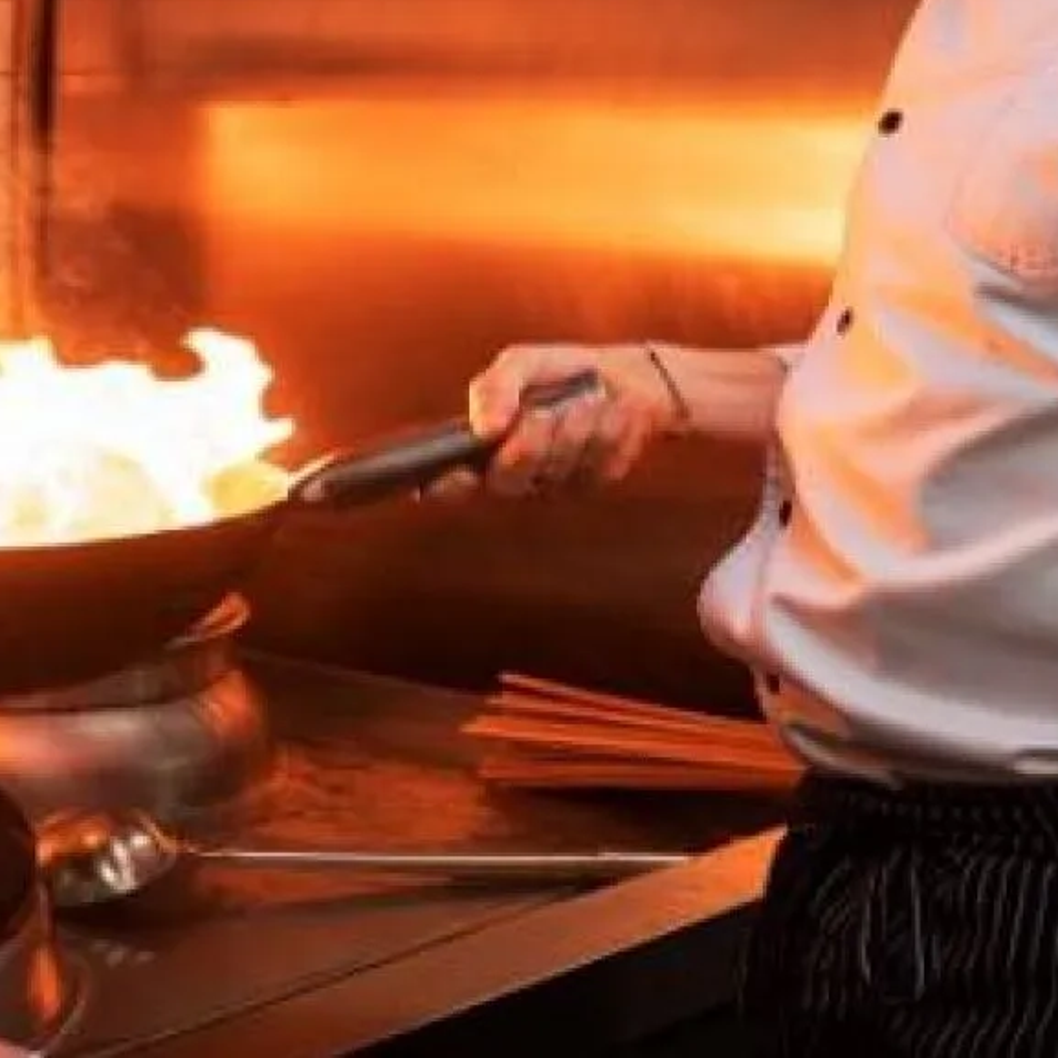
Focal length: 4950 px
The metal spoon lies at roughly 7.9 ft from the camera.
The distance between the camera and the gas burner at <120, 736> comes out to 8.3 ft.
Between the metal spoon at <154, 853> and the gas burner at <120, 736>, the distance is 0.5 ft.
